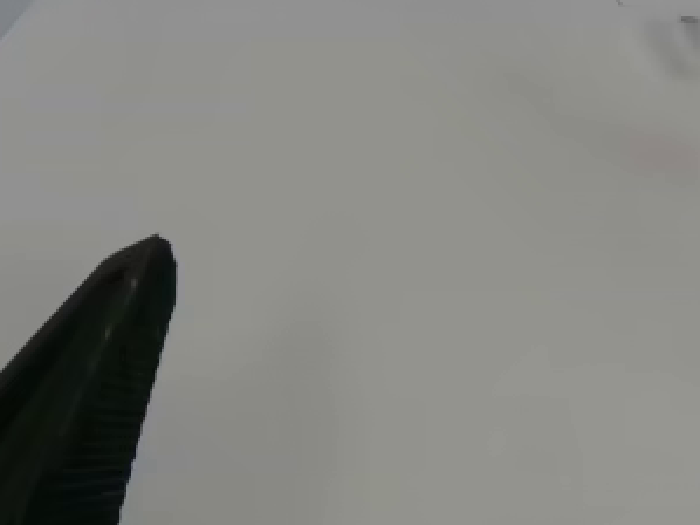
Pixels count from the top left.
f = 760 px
### Depth-wise, which is further back, point column 298, row 235 or point column 530, row 465?
point column 298, row 235

### As seen in the photo, which lies farther from the camera: point column 675, row 460 or point column 45, row 258?
point column 45, row 258

### checking depth order, point column 652, row 319 or point column 689, row 465 nearer the camera?
point column 689, row 465

